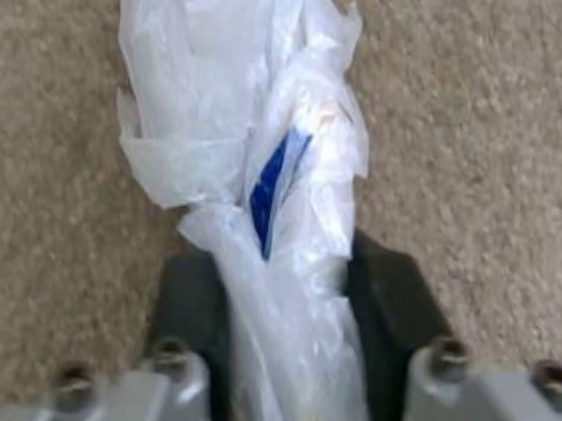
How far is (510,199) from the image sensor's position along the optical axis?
0.569ft

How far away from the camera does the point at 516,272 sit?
0.560ft

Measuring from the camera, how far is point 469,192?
0.561ft

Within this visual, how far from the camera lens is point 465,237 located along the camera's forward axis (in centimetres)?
16.9

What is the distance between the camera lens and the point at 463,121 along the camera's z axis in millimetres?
174

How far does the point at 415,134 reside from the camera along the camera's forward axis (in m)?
0.17

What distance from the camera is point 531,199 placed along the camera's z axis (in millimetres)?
175

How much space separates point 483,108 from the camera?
0.18 metres

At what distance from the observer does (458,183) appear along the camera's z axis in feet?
0.56

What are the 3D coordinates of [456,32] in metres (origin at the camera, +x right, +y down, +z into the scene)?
(0.061, -0.047, 0.178)
